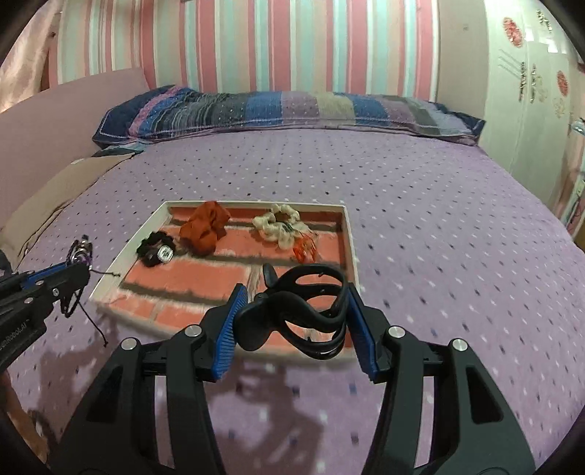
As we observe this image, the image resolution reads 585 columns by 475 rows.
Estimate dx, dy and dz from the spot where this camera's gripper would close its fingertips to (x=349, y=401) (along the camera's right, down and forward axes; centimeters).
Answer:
(5.2, 11.9, 3.0)

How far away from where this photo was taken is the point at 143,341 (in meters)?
0.200

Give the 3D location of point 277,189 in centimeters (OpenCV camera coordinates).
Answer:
(-2.9, -8.9, 46.4)

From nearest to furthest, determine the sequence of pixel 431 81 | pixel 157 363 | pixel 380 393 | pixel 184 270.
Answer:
pixel 157 363, pixel 380 393, pixel 184 270, pixel 431 81

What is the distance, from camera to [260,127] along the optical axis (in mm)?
911

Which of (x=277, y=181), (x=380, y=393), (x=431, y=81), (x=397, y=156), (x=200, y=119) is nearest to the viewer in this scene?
(x=380, y=393)

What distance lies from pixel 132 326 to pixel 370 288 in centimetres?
30.7

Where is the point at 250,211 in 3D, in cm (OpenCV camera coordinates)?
(-7.1, -3.6, 38.0)

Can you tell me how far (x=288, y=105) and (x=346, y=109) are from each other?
0.264 metres

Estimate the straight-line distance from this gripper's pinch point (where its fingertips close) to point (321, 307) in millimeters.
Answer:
129

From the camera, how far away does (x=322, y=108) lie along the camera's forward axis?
898 millimetres

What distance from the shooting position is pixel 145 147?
876 millimetres

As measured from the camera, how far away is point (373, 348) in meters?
0.067

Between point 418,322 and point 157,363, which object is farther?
point 418,322

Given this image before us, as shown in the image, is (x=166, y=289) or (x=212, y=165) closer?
(x=166, y=289)

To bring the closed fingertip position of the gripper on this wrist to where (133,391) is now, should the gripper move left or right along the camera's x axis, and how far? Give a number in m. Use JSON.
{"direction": "left", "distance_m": 0.046}

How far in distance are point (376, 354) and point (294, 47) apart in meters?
1.707

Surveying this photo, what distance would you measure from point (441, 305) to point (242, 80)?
1693 millimetres

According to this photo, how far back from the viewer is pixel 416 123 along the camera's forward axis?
90.6 cm

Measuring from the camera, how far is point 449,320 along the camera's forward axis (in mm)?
217

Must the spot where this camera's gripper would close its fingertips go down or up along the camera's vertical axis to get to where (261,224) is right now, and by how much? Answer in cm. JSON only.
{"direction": "up", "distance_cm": 4.9}

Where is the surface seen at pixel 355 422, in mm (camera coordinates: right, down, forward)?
(57, 169, 142)

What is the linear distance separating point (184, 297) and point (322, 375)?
0.188 meters

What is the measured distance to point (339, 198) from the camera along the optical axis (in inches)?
17.31

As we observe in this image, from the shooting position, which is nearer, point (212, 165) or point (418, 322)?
point (418, 322)

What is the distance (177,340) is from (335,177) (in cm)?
50.0

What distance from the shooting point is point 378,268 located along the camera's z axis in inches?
11.65
